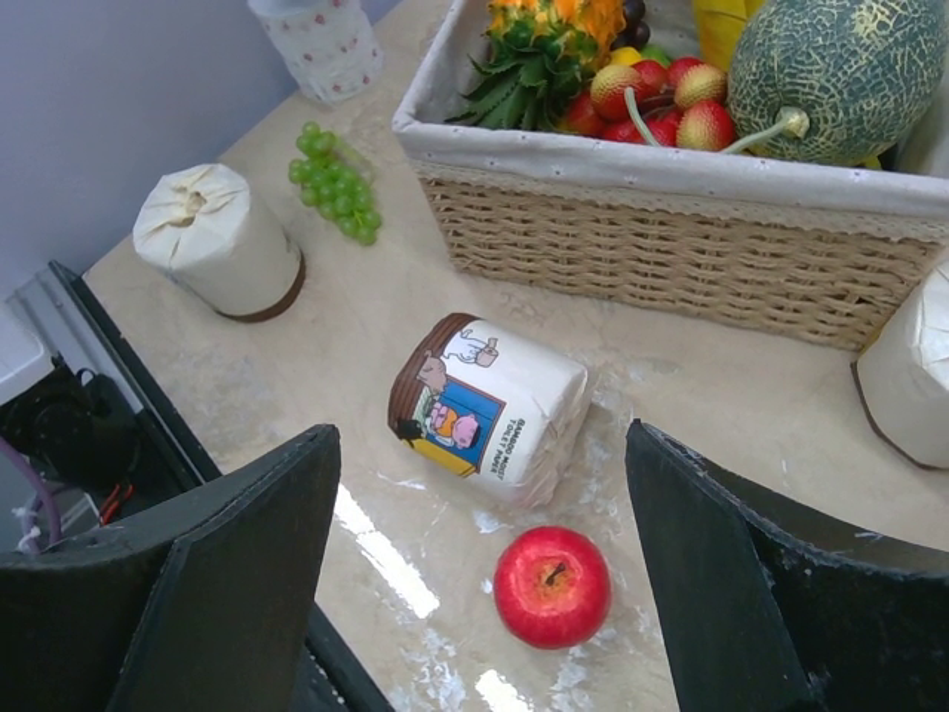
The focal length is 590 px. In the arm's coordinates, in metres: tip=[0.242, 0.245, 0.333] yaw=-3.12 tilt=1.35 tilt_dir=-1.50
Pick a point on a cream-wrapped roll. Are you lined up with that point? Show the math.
Cream-wrapped roll: pixel (905, 367)
Spot straight below the gripper: (569, 567)
Offset right in the picture ~ 0.212 m
Offset up in the picture ~ 0.104 m
Picture right, in the arm's axes = (cos(yaw), sin(yaw)) = (cos(-3.12), sin(-3.12)) = (-1.000, -0.022)
Picture up, in the arm's axes = (-sin(yaw), cos(yaw)) = (0.022, -1.000)
Move = offset right * picture right + offset up * picture up = 0.212 * (-1.000, -0.022) + 0.104 * (0.022, -1.000) = (-0.210, -0.109) m
Target = tip + move = (0.242, 0.245) + (-0.210, -0.109) = (0.032, 0.136) m
Length of the move = sqrt((-0.210)**2 + (-0.109)**2) = 0.237 m
Lined up (within 0.02 m)? 0.237 >= 0.02, so no
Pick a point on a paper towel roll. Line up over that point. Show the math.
Paper towel roll: pixel (209, 233)
Spot straight below the gripper: (569, 567)
Offset right in the picture ~ -0.280 m
Offset up in the picture ~ 0.269 m
Picture right, in the arm's axes = (cos(yaw), sin(yaw)) = (cos(-3.12), sin(-3.12)) = (-1.000, -0.022)
Picture up, in the arm's axes = (-sin(yaw), cos(yaw)) = (0.022, -1.000)
Move = offset right * picture right + offset up * picture up = -0.280 * (-1.000, -0.022) + 0.269 * (0.022, -1.000) = (0.286, -0.263) m
Target = tip + move = (0.242, 0.245) + (0.286, -0.263) = (0.528, -0.018) m
Length of the move = sqrt(0.286**2 + (-0.263)**2) = 0.389 m
Lined up to begin with (within 0.02 m)? 0.389 >= 0.02, so no
